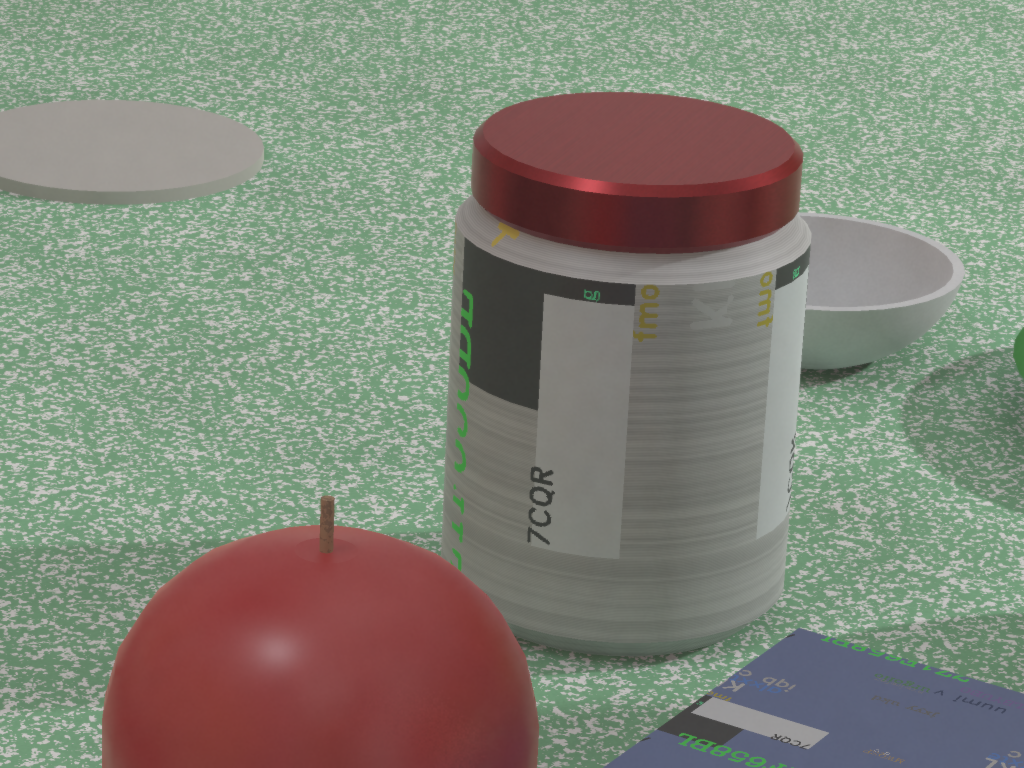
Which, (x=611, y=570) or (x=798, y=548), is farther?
(x=798, y=548)

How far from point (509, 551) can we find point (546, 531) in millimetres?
11

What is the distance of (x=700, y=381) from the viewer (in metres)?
0.767

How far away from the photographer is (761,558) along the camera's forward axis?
0.796 m

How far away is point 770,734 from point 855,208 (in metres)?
0.428

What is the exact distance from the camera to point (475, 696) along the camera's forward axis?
0.644 m

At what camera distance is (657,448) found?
77.0cm

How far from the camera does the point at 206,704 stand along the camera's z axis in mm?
635

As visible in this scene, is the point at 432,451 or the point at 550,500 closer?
the point at 550,500

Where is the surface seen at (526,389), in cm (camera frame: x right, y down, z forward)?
(0.3, 0.1, 77.2)

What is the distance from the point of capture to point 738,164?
0.770 metres

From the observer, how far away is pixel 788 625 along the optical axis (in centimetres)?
81.2

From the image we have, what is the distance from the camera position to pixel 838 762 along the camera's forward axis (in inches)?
26.59

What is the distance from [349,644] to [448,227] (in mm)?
433

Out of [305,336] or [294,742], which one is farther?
[305,336]

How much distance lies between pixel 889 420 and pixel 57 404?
0.210 metres

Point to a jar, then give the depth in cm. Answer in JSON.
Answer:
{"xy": [625, 369], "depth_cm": 76.3}

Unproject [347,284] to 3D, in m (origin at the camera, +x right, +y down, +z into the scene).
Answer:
(-0.045, -0.027, 1.010)
